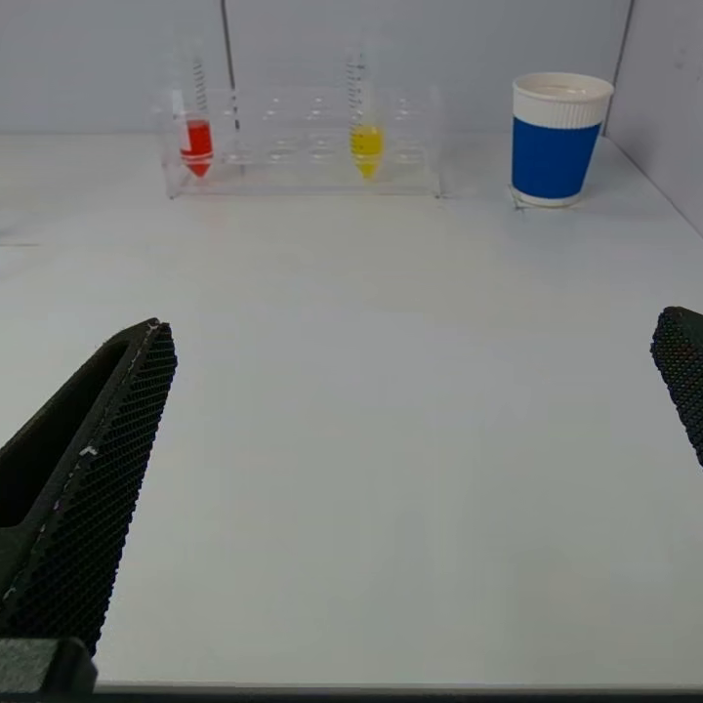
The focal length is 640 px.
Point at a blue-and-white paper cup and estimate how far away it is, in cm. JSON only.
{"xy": [558, 99], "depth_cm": 46.6}
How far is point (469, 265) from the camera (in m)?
0.45
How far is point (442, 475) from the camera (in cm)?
29.0
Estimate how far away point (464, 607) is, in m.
0.24
